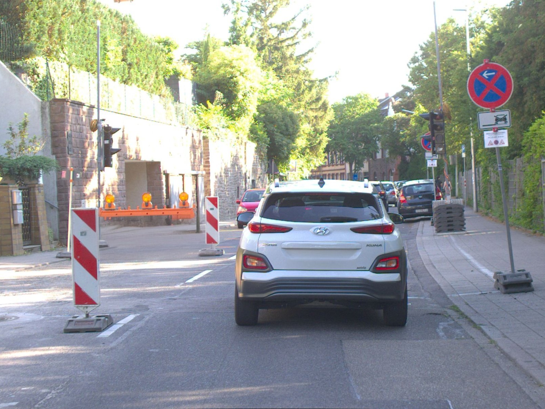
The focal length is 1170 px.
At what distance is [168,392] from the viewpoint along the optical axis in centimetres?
857

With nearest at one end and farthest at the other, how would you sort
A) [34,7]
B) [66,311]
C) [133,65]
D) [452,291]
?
1. [66,311]
2. [452,291]
3. [34,7]
4. [133,65]

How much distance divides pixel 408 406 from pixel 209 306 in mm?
6731

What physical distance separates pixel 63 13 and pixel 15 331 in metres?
21.8

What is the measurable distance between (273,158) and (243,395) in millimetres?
57819

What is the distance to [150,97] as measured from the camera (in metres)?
42.7

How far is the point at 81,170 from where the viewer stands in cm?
2601

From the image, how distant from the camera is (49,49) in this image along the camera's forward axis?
32.3 m

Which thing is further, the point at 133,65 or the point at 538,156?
the point at 133,65

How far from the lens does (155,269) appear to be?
69.8ft

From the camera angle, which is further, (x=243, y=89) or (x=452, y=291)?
(x=243, y=89)

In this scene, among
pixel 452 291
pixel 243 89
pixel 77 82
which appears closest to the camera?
pixel 452 291

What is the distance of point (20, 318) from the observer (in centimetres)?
1357

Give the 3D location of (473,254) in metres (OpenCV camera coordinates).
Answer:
(3.80, 0.94, 22.10)

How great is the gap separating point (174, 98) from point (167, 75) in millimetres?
2638

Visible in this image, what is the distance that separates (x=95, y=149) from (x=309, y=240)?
21.6 m

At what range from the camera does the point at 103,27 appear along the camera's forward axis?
37199 millimetres

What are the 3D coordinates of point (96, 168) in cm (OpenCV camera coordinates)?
(-486, -98, 3226)

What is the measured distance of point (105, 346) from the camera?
11.1 meters

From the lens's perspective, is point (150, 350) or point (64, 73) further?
point (64, 73)

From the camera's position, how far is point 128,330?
12186 millimetres

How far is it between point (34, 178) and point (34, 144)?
1.61 meters

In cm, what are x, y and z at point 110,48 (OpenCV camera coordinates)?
(-518, -496, 3743)
